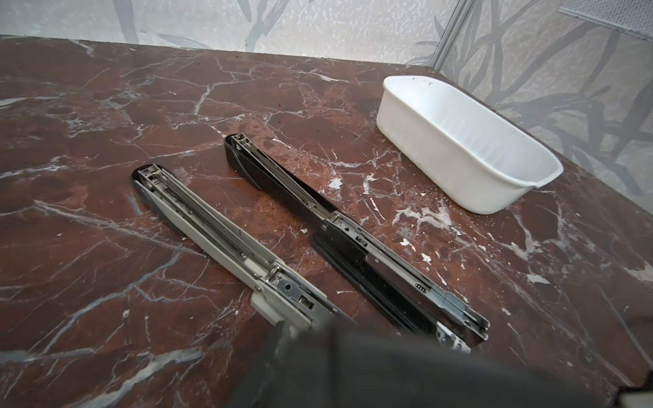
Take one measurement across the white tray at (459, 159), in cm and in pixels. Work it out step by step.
True size: about 21.3 cm
Edge pixels: (384, 92), (525, 192)
Size in pixels = sqrt((525 - 384)^2 + (192 - 92)^2) = 173 px
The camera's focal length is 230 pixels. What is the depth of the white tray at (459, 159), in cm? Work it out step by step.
Depth = focal length * true size / size in pixels = 230 * 21.3 / 173 = 28.3 cm
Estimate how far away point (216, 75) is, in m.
0.377
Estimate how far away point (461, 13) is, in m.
0.666
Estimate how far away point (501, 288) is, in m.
0.233
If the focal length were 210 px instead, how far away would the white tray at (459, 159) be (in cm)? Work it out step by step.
Depth = focal length * true size / size in pixels = 210 * 21.3 / 173 = 25.9 cm
